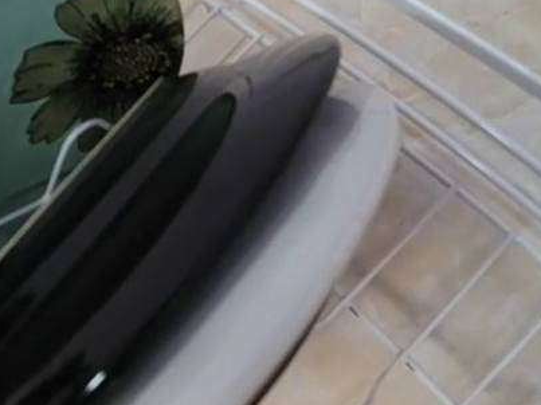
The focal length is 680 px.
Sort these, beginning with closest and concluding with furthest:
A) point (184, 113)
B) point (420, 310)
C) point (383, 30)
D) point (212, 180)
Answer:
point (212, 180)
point (184, 113)
point (420, 310)
point (383, 30)

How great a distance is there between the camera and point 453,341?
0.888 ft

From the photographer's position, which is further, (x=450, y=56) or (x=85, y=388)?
(x=450, y=56)

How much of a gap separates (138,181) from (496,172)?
7.43 inches

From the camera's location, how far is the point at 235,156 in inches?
5.62

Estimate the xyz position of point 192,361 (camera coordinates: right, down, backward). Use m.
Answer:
(-0.014, 0.028, -0.119)

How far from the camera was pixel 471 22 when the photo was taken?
1.027 ft

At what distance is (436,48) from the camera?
0.32 meters

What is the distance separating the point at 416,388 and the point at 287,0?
8.08 inches

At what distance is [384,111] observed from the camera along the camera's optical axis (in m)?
0.17

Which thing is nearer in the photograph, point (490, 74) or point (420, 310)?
point (420, 310)

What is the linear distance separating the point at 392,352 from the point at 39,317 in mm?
180

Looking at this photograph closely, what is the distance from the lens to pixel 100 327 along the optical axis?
0.12 m

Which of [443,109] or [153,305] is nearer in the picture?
[153,305]

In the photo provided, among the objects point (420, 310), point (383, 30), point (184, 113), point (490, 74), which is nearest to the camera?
point (184, 113)

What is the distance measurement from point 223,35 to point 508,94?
0.15 m

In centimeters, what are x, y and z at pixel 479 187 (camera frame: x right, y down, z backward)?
(8.9, -0.7, -28.8)

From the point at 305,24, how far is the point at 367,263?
0.13m

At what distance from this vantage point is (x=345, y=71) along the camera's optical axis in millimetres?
325

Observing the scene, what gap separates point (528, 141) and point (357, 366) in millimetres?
120

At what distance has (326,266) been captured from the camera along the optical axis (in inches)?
5.03

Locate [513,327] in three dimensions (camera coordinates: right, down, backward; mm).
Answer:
(97, 50, -265)

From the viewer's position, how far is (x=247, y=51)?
351mm
